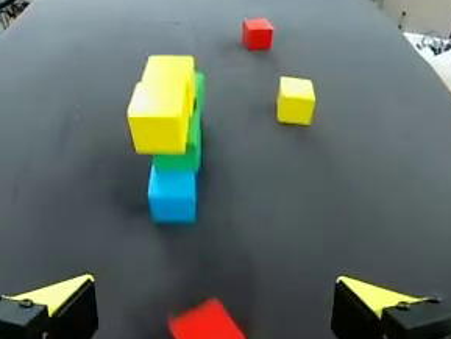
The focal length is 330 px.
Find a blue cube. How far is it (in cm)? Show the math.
Pixel: (172, 192)
Endpoints: (149, 194), (195, 194)
Span in the image = 195 − 149 = 46 px
Real span ≈ 3.1 cm
Depth = focal length × real span ÷ span in the image = 330 × 3.1 ÷ 46 = 22.2 cm
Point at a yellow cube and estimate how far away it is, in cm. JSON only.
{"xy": [297, 96], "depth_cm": 28.0}
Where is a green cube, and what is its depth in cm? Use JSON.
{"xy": [161, 163], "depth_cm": 21.8}
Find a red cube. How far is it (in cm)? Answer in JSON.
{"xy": [206, 335], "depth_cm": 15.4}
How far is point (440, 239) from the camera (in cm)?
21.6
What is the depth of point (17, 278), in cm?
19.5
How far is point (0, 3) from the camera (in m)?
1.67
